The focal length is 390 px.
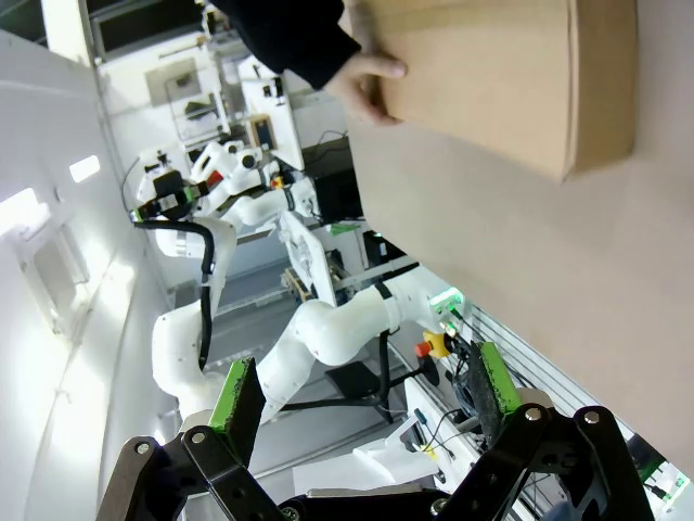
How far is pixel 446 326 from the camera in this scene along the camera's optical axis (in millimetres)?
949

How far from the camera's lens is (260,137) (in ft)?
6.671

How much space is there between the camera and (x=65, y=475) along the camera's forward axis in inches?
59.86

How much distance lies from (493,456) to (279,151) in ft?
6.904

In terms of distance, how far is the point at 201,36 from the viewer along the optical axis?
463.4cm

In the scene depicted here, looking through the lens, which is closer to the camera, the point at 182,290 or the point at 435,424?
the point at 435,424

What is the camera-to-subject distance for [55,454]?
153.9cm

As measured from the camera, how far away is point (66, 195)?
2848 millimetres

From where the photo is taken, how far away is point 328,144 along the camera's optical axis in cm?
253.3

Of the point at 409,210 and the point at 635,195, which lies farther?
the point at 409,210

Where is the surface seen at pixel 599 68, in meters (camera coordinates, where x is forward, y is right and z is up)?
(0.205, 0.171, 0.136)

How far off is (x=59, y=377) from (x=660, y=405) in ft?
8.899

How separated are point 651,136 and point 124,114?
5.765 m

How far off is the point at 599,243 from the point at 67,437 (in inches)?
99.66

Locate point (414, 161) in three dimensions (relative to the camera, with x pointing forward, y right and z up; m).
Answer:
(0.664, 0.117, 0.187)

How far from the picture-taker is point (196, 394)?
0.800 m

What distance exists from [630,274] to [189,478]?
1.304 feet

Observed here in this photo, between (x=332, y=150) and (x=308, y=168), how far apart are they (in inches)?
13.94

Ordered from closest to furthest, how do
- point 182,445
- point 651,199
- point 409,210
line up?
point 182,445 < point 651,199 < point 409,210

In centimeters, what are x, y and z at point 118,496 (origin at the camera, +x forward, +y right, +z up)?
(7.6, -5.8, -5.8)

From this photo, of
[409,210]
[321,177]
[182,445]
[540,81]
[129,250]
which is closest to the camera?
[182,445]

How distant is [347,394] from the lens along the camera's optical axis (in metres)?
2.721

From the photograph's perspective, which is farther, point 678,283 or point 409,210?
point 409,210
